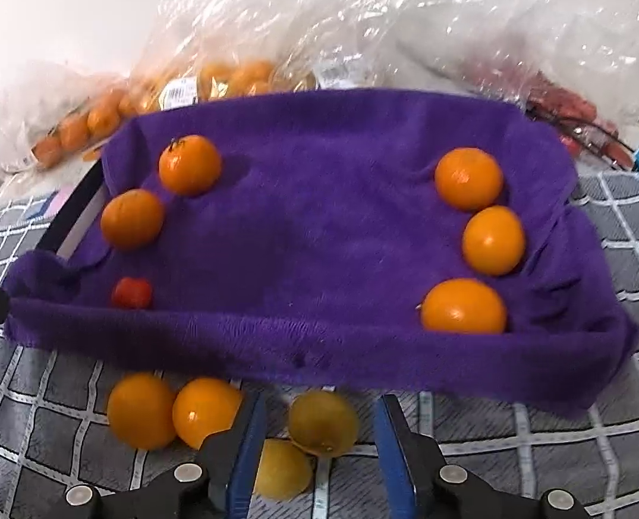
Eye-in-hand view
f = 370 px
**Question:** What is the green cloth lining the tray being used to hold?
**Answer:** The cloth is purple rather than green, and it holds several orange fruits and a small red item.

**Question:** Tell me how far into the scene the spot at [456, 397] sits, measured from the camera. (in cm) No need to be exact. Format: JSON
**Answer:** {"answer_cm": 14}

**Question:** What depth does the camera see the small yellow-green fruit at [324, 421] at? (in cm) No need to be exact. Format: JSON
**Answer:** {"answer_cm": 12}

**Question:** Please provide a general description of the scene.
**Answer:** A tray lined with cloth rests on a grey checked fabric, with orange fruits grouped on its left and right sides and a small red item at the lower left. In front of it lie two more orange fruits and two yellowish-green fruits, near the two gripper fingers. Clear plastic bags, some containing orange fruits and one containing reddish items, are visible in the background.

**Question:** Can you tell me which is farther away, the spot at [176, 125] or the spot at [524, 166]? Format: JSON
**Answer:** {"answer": "spot at [176, 125]"}

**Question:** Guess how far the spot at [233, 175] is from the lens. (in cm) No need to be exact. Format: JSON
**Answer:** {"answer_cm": 25}

